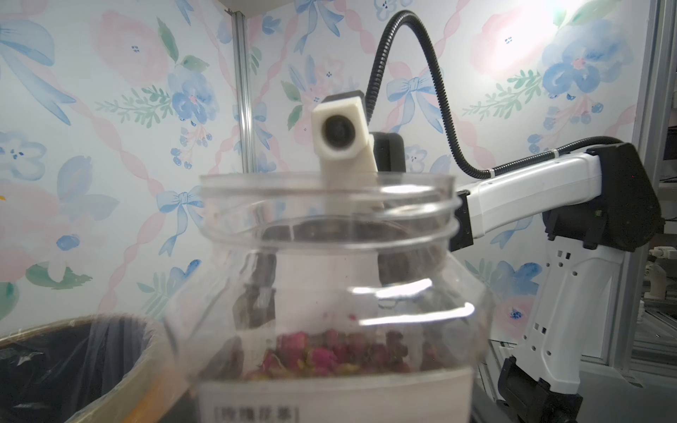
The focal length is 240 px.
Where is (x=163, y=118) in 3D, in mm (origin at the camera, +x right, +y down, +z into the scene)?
(-434, -231, 602)

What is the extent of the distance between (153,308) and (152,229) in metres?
0.183

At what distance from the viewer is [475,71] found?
0.580 meters

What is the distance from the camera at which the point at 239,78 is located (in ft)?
2.670

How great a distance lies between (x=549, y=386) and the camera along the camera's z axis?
1.064ft

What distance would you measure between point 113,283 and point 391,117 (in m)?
0.765

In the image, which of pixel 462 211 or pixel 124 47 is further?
pixel 124 47

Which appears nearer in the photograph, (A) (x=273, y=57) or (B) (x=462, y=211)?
(B) (x=462, y=211)

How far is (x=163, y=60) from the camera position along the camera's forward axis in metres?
0.600

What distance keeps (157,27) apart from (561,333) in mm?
988

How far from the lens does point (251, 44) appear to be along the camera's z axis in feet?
2.657

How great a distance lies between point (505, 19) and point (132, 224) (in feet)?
3.171

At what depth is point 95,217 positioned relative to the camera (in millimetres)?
479

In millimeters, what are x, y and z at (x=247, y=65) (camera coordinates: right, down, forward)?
(-300, -490, 821)

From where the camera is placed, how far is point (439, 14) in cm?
59.0

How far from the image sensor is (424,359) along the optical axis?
68mm

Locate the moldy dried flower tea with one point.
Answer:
(322, 357)

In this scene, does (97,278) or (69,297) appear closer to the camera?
(69,297)
